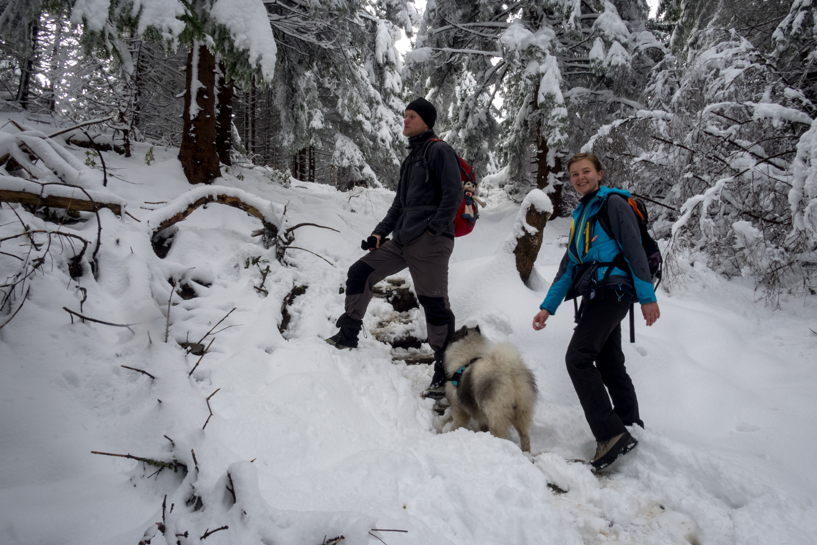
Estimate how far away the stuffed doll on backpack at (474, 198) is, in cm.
331.4
